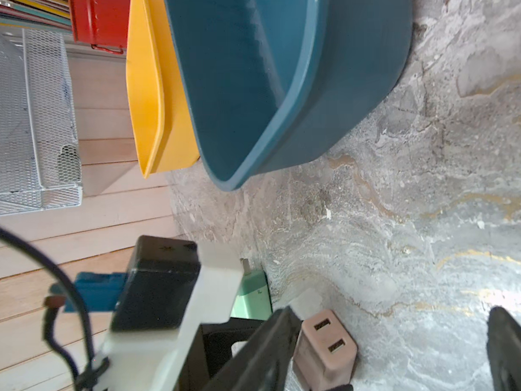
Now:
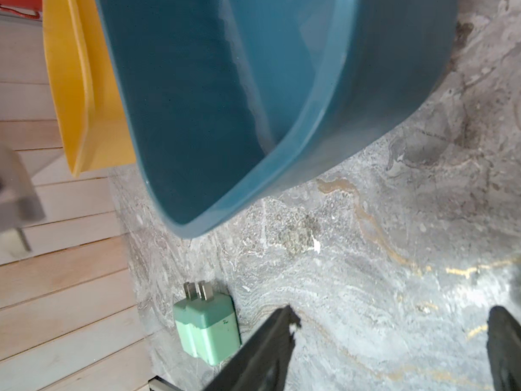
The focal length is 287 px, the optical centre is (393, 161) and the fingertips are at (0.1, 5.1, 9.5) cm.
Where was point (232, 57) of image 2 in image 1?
[264, 69]
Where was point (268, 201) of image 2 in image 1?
[292, 183]
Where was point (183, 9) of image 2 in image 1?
[230, 35]
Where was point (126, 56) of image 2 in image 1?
[191, 72]
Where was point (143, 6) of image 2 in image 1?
[203, 35]
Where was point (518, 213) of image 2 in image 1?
[464, 161]
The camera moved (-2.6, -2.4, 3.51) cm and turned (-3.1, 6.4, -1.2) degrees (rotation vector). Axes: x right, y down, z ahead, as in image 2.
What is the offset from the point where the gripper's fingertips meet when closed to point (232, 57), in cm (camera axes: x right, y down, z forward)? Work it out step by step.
Same point in image 1: (264, 69)
Lens distortion: small
With the camera's turn undone = (264, 69) rotated by (3.1, -6.4, 1.2) degrees = (222, 42)
Shift in y = 42 - 57 = -15 px
Pixels from centre = 42 - 161 = -119 px
Depth = (focal length * move down - pixels from centre * move ahead) / shift = (287 * (-2.4) - (-119) * 3.51) / (-15) = (-688.8 - (-417.69)) / (-15) = -271.11 / (-15) = 18.1 cm
Right of the camera ≈ -10.2 cm
Down from the camera ≈ -6.1 cm
From the fingertips = (right, down, depth) - fingertips = (-10.2, -6.1, 18.1) - (0.1, 5.1, 9.5) = (-10.3, -11.2, 8.6) cm
Between the fingers? no
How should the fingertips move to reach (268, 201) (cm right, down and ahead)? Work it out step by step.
Same point in image 1: (292, 183)
Lens distortion: small
With the camera's turn undone = (292, 183) rotated by (3.1, -6.4, 1.2) degrees = (254, 166)
Shift in y = 166 - 201 = -35 px
Pixels from centre = 166 - 161 = 5 px
Depth = (focal length * move down - pixels from centre * move ahead) / shift = (287 * (-2.4) - 5 * 3.51) / (-35) = (-688.8 - 17.55) / (-35) = -706.35 / (-35) = 20.2 cm
Right of the camera ≈ -8.8 cm
Down from the camera ≈ 2.6 cm
From the fingertips = (right, down, depth) - fingertips = (-8.8, 2.6, 20.2) - (0.1, 5.1, 9.5) = (-8.9, -2.5, 10.7) cm
Between the fingers? no
